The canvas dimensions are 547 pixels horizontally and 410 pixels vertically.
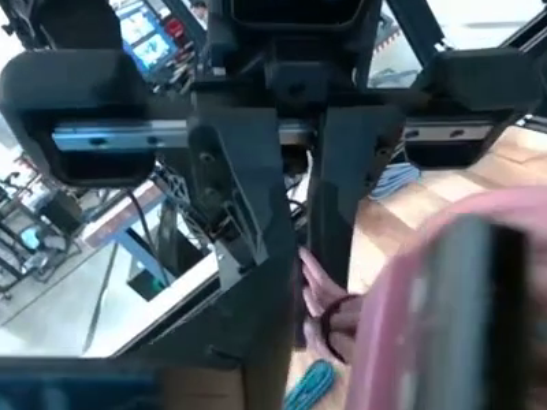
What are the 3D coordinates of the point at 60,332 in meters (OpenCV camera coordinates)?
(-1.698, 1.029, 3.751)

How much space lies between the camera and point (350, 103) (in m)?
0.163

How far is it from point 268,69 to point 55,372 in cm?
13.9

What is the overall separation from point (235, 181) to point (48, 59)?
0.071 m

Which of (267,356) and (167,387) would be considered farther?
(267,356)

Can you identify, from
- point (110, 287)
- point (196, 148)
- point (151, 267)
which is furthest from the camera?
point (110, 287)

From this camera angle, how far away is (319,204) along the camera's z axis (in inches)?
6.11

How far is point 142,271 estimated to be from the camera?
6.774 ft

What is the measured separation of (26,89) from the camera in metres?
0.145

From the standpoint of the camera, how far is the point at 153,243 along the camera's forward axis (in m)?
1.854

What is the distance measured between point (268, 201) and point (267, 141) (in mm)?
21

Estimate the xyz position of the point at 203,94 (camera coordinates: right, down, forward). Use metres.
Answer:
(-0.025, -0.039, 0.161)

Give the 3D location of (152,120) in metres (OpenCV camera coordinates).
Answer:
(-0.042, -0.029, 0.159)

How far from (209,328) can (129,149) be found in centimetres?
11.8

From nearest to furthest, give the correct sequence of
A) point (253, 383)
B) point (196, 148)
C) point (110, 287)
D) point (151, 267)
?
point (253, 383), point (196, 148), point (151, 267), point (110, 287)

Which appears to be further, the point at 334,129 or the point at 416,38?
the point at 416,38

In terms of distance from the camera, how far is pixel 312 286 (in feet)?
0.485

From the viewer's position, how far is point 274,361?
77 millimetres

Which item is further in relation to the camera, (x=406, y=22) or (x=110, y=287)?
(x=110, y=287)

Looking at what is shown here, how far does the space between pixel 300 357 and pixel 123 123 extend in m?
0.375

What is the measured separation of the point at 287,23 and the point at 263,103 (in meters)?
0.030

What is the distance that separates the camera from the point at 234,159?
151 mm

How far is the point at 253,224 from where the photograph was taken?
0.498 ft
